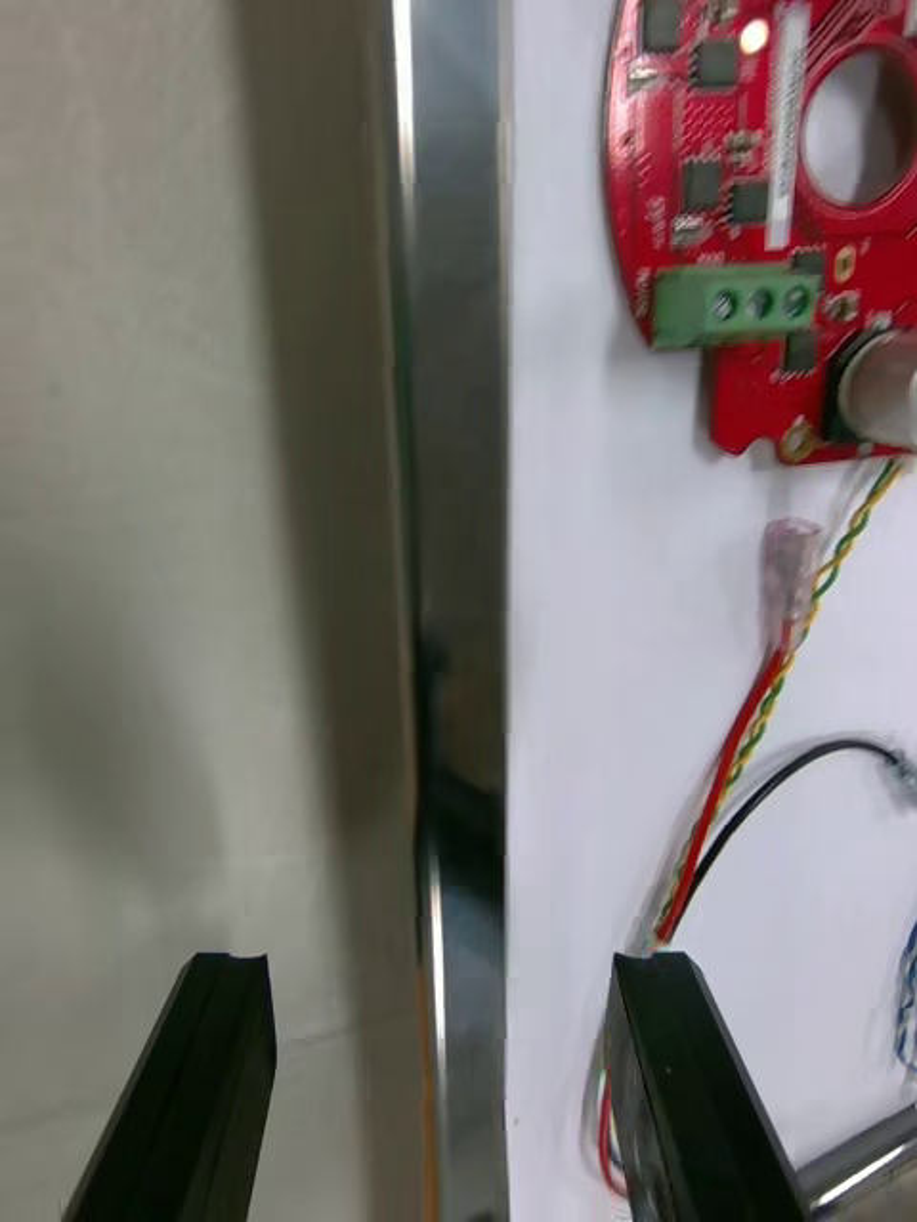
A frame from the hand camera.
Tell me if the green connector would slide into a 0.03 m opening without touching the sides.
Yes
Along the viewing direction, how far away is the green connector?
0.109 m from the camera.
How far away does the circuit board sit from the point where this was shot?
Estimated at 0.103 m.
